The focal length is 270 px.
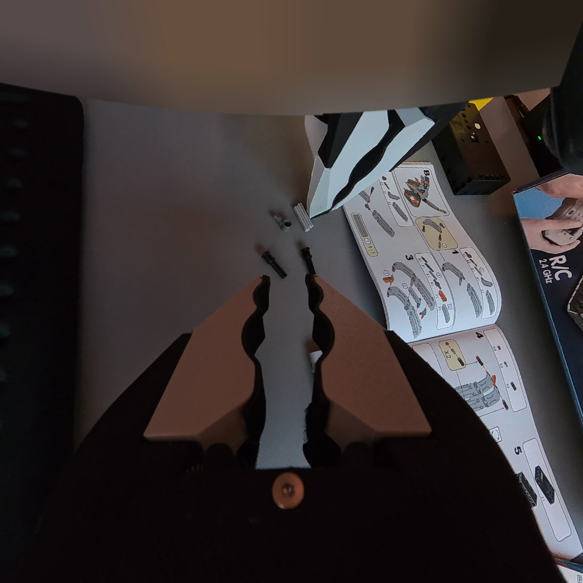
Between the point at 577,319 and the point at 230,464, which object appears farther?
the point at 577,319

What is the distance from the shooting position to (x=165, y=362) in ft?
0.27

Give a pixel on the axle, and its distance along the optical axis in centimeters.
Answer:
[302, 217], 22.7 centimeters

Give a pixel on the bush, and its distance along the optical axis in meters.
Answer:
[282, 222], 0.217 meters

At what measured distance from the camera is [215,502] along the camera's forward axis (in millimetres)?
47

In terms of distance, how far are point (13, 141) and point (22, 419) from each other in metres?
0.16

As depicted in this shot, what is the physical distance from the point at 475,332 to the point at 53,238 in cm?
32.0

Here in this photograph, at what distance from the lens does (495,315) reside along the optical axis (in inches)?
9.70

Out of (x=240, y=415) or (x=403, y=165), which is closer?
(x=240, y=415)

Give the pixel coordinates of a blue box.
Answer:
(581, 276)

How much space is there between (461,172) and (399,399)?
0.30 meters

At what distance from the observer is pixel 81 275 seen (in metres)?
0.17

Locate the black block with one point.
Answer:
(473,161)

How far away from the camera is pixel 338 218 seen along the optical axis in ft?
0.80

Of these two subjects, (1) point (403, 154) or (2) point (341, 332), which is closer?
(2) point (341, 332)

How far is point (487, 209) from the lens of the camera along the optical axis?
30.4 cm

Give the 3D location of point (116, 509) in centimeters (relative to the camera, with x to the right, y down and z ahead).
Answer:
(-3.3, 4.1, 5.0)

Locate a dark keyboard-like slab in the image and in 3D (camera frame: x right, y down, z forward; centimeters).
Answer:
[15, 259], at (-14.7, -1.7, 14.6)

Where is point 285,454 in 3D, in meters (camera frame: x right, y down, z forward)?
(-0.003, 0.105, 0.169)

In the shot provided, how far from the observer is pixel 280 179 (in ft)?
0.78

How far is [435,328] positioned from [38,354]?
0.861 feet

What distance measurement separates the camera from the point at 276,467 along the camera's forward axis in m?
0.17
